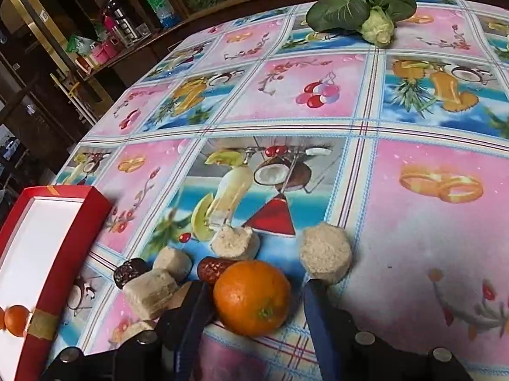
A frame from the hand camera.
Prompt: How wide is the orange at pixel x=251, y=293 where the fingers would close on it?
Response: 0.032 metres

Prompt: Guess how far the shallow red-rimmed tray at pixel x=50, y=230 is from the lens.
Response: 0.262 metres

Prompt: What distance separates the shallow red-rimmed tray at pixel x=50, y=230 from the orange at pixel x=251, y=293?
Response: 0.297 metres

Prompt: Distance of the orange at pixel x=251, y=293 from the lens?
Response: 0.104 metres

